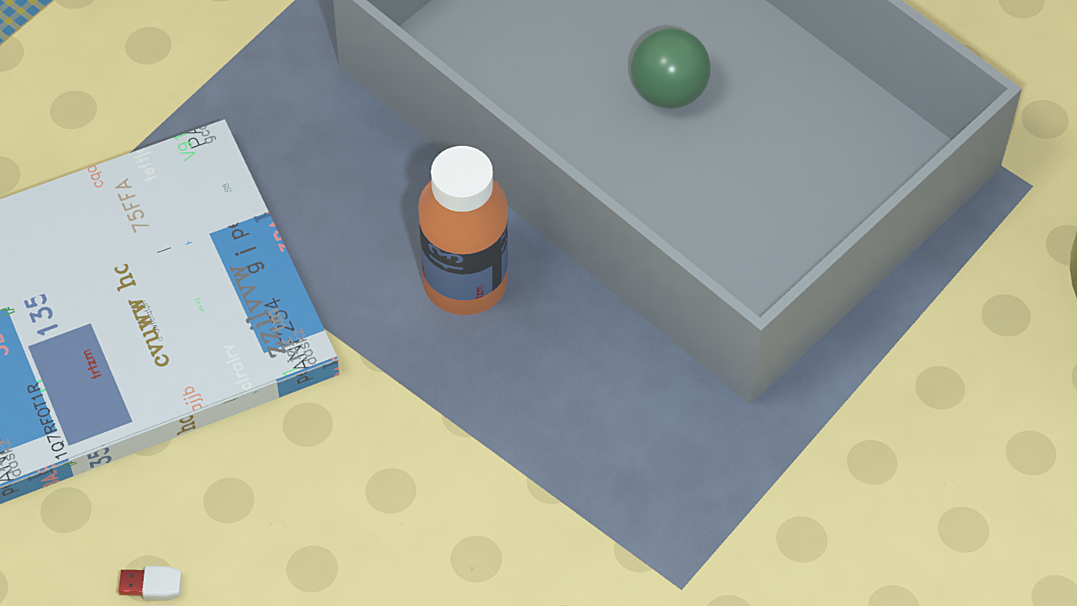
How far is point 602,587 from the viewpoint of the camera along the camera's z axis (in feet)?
4.46

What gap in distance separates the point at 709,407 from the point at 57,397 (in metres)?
0.33

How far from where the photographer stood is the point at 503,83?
150.9 cm

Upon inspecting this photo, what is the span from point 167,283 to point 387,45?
16.9 cm

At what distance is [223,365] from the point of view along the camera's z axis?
4.595 feet

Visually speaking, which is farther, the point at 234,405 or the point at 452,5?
the point at 452,5

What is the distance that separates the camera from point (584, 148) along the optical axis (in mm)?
1487

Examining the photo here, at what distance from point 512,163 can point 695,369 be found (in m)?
0.14

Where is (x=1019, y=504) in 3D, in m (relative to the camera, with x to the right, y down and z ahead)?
(0.239, 0.100, 1.384)

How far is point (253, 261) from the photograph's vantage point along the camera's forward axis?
56.38 inches

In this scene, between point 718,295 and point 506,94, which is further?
point 506,94

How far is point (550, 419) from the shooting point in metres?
1.41

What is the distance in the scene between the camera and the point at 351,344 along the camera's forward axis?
1428mm

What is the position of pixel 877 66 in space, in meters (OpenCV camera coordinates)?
(0.182, -0.127, 1.499)

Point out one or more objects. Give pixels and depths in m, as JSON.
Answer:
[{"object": "bottle", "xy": [463, 233], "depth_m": 1.374}, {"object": "ball", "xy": [670, 68], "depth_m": 1.467}]

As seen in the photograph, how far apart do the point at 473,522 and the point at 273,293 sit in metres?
0.16

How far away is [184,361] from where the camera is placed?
1402 millimetres
